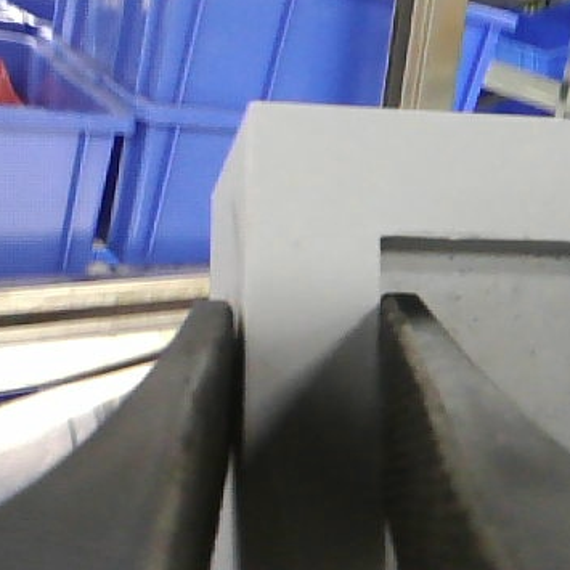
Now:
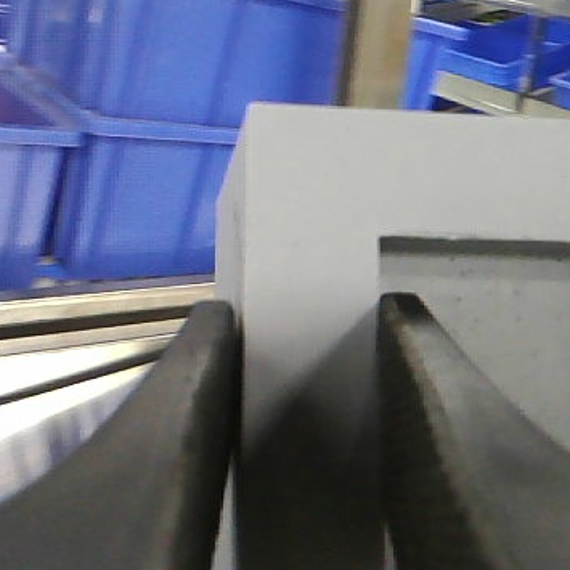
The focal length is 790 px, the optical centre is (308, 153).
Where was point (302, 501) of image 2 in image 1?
moved
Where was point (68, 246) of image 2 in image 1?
[121, 232]
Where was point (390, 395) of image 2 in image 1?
on the gripper
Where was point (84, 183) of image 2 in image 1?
[135, 170]
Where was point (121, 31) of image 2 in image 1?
[173, 18]
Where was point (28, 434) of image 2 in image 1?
[82, 417]
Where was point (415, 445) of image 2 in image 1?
on the gripper
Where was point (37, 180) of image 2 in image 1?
[90, 166]
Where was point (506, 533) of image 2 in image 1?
on the gripper
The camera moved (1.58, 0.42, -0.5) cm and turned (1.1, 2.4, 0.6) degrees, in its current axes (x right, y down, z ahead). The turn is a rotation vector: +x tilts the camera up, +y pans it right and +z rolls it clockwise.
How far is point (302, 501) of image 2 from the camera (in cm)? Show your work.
Same point in image 1: it moved, so can't triangulate
Depth ≈ 10.8 cm
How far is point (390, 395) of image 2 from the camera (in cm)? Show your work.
Same point in image 1: it moves with the camera, so can't triangulate
Depth ≈ 10.9 cm
